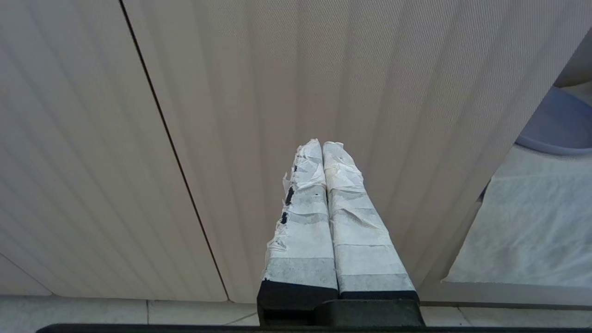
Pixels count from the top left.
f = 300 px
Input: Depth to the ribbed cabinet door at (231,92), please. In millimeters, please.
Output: 310 mm
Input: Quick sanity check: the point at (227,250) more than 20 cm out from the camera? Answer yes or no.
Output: yes
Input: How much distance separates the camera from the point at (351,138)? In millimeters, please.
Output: 348 mm
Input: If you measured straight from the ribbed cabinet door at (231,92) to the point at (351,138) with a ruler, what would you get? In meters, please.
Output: 0.143 m
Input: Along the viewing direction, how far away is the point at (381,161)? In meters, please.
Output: 0.371 m
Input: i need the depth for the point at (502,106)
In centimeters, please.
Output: 31.6 cm
